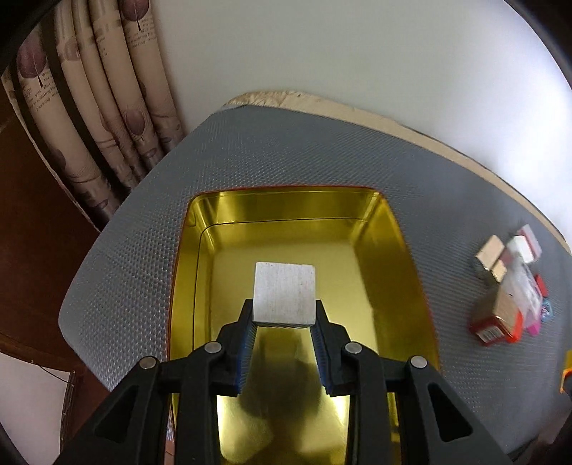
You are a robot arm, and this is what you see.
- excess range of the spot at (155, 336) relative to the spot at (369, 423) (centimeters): 12.1
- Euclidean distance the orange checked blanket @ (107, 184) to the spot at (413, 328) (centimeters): Not visible
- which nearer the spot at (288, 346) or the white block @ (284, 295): white block @ (284, 295)
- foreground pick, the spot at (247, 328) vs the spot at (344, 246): spot at (247, 328)
